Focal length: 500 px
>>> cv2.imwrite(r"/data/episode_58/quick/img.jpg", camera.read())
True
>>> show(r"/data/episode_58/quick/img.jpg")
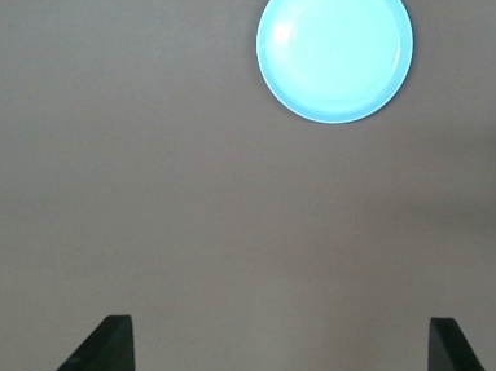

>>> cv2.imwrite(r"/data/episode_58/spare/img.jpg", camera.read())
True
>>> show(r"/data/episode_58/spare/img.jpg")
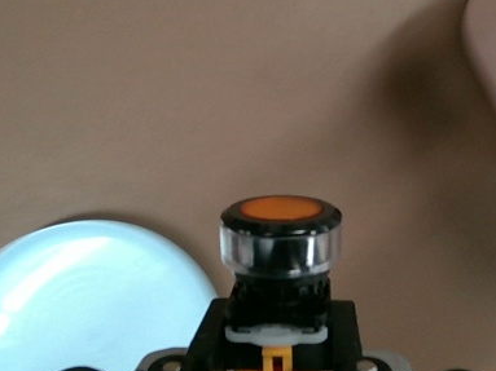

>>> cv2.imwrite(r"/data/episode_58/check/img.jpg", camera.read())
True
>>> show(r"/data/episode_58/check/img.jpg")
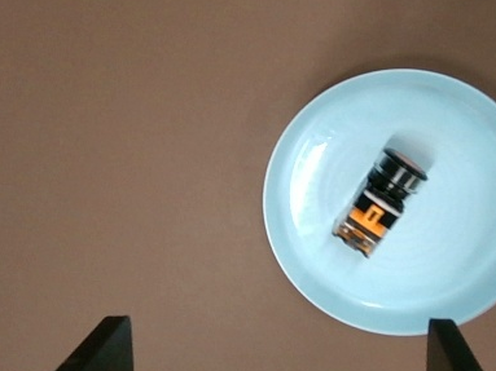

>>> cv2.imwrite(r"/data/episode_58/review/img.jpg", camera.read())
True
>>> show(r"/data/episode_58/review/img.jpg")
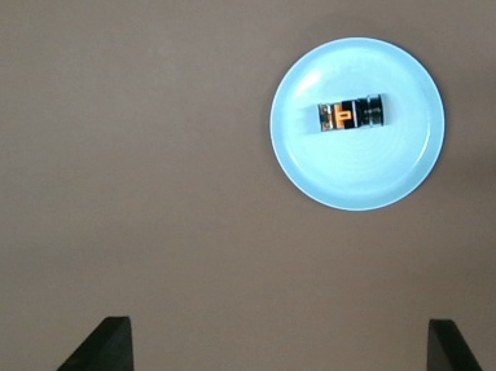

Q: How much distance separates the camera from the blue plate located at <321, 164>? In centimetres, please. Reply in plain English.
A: The range from the camera to the blue plate located at <321, 164> is 55.0 centimetres.
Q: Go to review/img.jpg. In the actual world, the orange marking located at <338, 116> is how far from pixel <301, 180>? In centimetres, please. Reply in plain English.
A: From the orange marking located at <338, 116> to pixel <301, 180> it is 8.7 centimetres.
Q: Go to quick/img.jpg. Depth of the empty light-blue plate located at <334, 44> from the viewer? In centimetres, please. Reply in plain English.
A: Looking through the camera, the empty light-blue plate located at <334, 44> is about 58.6 centimetres away.
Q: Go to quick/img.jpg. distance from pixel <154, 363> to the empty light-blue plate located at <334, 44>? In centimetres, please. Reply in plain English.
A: The direct distance between pixel <154, 363> and the empty light-blue plate located at <334, 44> works out to 50.4 centimetres.
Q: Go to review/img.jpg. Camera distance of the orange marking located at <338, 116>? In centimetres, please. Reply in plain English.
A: The estimated depth of the orange marking located at <338, 116> from the camera is 50.8 centimetres.
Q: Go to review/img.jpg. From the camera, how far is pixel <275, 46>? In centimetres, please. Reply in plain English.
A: Looking through the camera, pixel <275, 46> is about 54.2 centimetres away.
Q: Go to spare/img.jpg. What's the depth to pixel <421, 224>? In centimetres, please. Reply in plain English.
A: The distance between the lens and pixel <421, 224> is 39.8 centimetres.
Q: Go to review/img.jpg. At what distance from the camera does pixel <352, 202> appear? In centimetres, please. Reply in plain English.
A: Pixel <352, 202> appears at a camera distance of 54.7 centimetres.
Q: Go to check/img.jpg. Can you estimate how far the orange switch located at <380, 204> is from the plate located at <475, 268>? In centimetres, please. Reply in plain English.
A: The vector from the plate located at <475, 268> to the orange switch located at <380, 204> has a length of 9.1 centimetres.
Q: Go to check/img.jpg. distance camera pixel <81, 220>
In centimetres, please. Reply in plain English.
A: The depth of pixel <81, 220> is 40.8 centimetres.
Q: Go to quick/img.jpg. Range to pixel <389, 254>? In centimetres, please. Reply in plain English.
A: Pixel <389, 254> lies at roughly 64.3 centimetres from the camera.
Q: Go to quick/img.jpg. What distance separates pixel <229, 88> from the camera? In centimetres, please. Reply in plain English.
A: The estimated depth of pixel <229, 88> from the camera is 63.1 centimetres.
